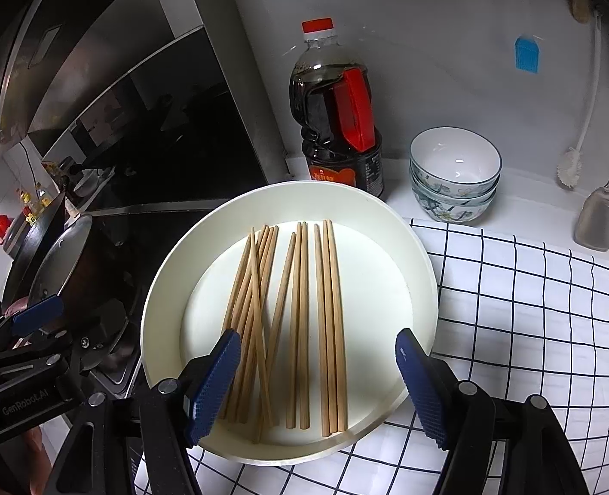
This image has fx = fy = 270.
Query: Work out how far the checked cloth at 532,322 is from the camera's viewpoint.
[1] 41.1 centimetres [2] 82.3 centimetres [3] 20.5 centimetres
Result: 3
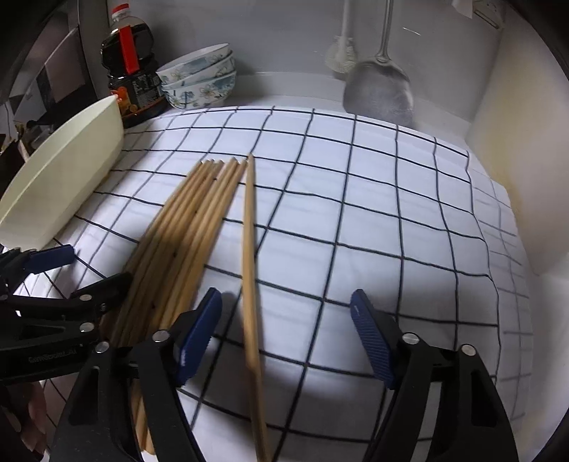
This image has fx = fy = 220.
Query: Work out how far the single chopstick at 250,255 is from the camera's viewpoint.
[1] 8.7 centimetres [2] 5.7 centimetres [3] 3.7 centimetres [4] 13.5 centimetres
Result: 4
